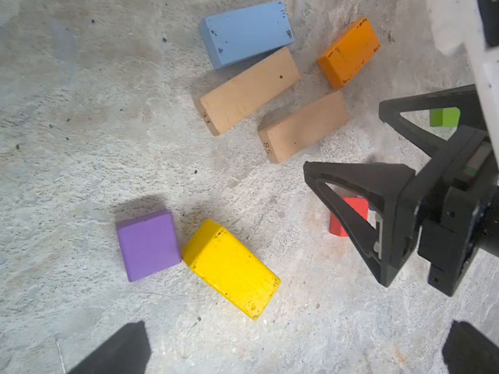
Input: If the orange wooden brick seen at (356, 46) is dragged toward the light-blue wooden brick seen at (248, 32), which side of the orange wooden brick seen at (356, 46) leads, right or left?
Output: left
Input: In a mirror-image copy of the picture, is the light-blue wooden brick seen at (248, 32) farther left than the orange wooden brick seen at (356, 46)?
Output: no
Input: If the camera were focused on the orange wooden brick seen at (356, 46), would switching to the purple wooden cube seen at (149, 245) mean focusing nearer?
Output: yes
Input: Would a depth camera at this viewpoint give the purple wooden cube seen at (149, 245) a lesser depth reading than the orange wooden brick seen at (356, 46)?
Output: yes
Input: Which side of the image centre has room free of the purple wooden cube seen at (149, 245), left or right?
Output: right
